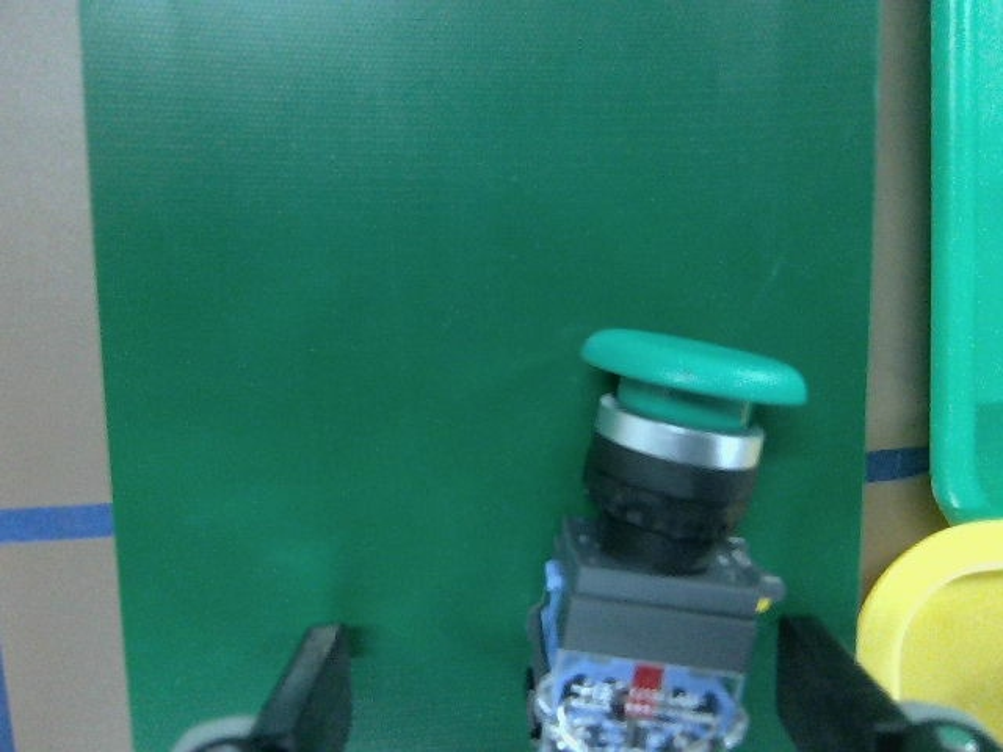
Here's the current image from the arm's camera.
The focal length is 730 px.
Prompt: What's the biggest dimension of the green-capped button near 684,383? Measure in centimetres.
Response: 4.0

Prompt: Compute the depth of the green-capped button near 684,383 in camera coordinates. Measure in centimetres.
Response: 12.5

